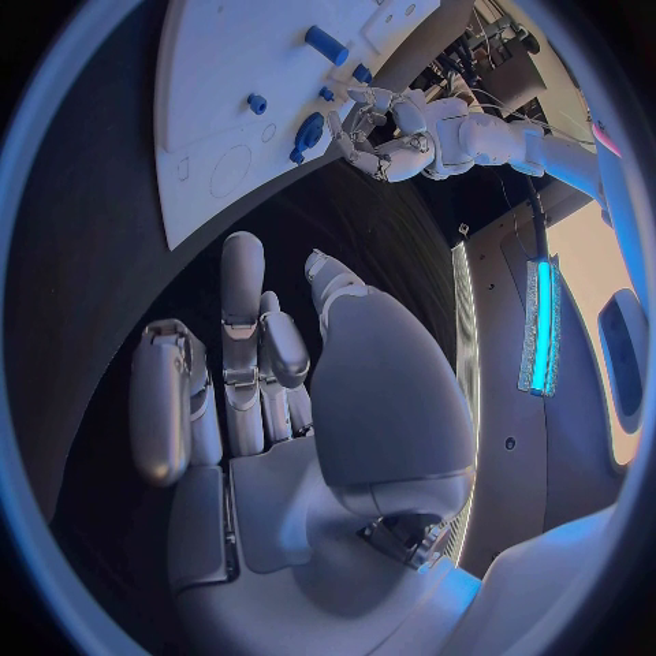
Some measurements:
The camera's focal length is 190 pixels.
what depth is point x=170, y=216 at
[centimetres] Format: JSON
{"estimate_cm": 14.8}
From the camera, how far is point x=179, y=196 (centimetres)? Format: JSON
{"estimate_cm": 14.3}
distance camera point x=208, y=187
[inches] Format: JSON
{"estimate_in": 6.9}
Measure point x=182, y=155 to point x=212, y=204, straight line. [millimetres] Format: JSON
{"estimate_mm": 93}
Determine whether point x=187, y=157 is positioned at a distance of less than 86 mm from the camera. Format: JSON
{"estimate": false}
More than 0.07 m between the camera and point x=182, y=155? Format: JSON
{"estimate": true}
